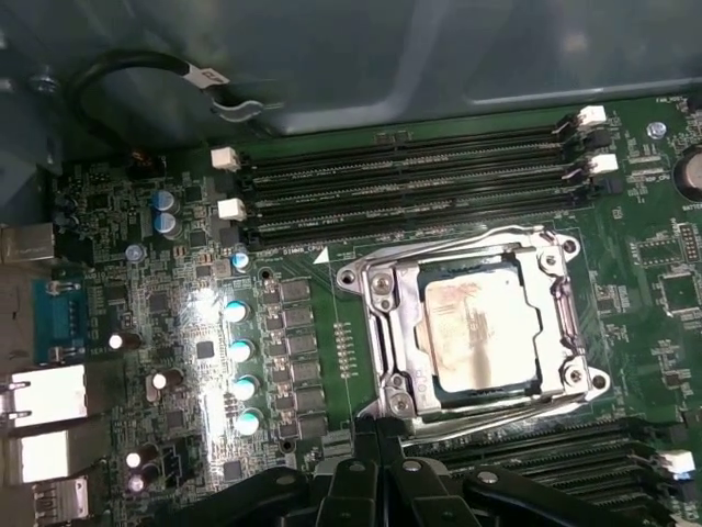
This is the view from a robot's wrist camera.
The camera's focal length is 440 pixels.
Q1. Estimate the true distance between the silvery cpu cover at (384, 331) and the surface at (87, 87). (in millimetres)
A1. approx. 125 millimetres

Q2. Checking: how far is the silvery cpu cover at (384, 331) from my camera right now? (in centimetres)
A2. approx. 16.9 centimetres

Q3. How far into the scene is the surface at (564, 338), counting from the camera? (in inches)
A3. approx. 6.7 inches

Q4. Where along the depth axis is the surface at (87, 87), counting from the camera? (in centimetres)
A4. approx. 12.1 centimetres

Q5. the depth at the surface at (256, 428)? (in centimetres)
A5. approx. 15.7 centimetres

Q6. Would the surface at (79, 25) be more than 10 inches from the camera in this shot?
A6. no

